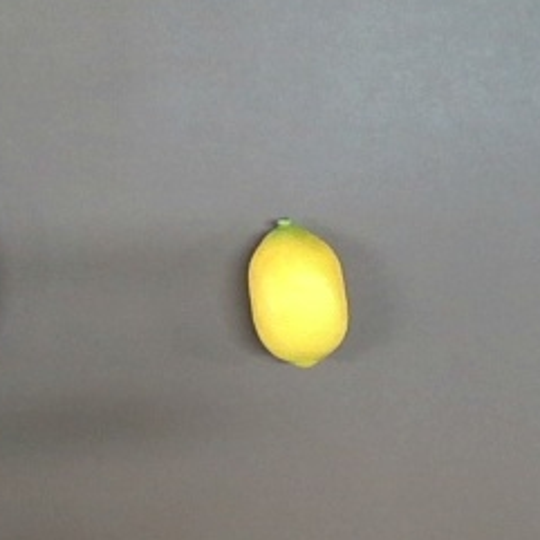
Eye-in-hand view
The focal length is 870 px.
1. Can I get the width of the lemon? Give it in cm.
My estimate is 5.8 cm.
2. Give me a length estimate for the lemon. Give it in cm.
Around 8.9 cm, longest side.
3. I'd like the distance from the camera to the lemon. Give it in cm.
About 52.6 cm from the camera.
